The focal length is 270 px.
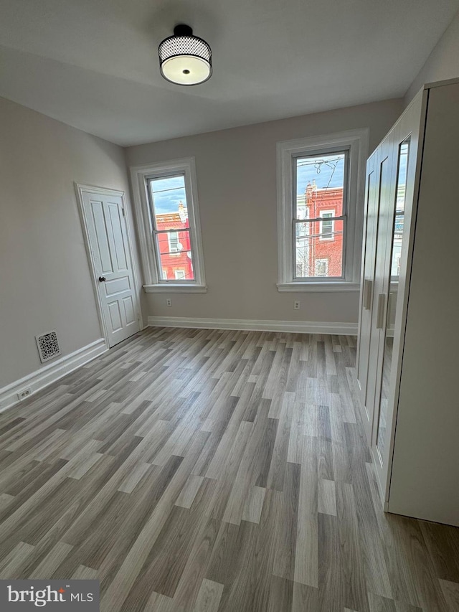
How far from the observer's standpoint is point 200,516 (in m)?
1.45

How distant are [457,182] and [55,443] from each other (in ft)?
9.34

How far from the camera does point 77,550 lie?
1.32 meters

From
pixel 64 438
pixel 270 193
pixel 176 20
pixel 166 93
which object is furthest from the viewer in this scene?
pixel 270 193

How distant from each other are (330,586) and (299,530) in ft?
0.79

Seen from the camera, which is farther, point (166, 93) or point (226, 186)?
point (226, 186)

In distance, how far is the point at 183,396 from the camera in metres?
2.56

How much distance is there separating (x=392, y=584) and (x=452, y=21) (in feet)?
10.7

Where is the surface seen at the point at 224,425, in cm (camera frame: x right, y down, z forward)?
(-4, 94, 213)

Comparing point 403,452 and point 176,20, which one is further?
point 176,20

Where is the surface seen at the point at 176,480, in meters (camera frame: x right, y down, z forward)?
(-0.33, 1.08, 1.68)

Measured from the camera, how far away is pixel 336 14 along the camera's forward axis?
177cm

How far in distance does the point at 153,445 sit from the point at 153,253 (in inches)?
125

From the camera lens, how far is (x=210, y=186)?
3846 mm

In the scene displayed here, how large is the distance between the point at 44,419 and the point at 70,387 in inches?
21.0

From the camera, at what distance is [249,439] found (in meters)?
1.97

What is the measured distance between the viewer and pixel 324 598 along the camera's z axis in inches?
43.0

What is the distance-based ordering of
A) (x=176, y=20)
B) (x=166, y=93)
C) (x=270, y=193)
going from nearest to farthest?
(x=176, y=20) → (x=166, y=93) → (x=270, y=193)

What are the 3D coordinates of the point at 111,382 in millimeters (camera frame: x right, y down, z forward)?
(-1266, 816, 2920)

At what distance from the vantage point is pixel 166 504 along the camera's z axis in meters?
1.53

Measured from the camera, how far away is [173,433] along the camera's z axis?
2.08 m

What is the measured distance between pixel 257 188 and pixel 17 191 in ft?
8.80

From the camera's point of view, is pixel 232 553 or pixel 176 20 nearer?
pixel 232 553
